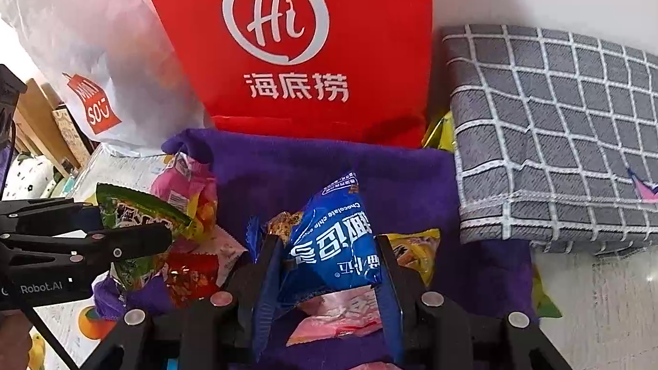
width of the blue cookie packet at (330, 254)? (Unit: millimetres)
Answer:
about 34 millimetres
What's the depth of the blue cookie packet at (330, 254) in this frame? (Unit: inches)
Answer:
about 4.1 inches
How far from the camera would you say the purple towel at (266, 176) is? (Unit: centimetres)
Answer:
about 29.2 centimetres
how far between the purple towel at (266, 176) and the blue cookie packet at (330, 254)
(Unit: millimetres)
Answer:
about 198 millimetres
